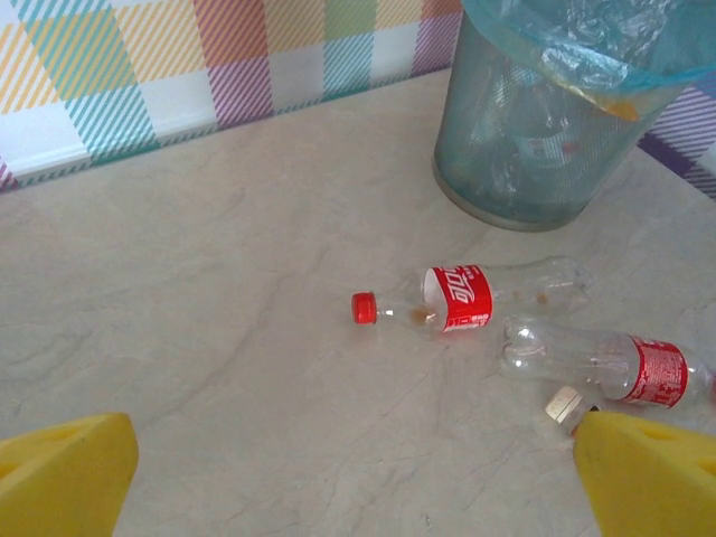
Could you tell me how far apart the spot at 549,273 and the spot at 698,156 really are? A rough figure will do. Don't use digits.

four hundred twenty-eight millimetres

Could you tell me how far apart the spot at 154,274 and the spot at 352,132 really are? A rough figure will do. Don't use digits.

three hundred forty-one millimetres

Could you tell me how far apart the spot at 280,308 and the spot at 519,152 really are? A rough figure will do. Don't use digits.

three hundred six millimetres

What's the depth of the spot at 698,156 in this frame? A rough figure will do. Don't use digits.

six hundred seventy-three millimetres

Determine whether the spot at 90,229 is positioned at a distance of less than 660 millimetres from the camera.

yes

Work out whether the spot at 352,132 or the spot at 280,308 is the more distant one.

the spot at 352,132

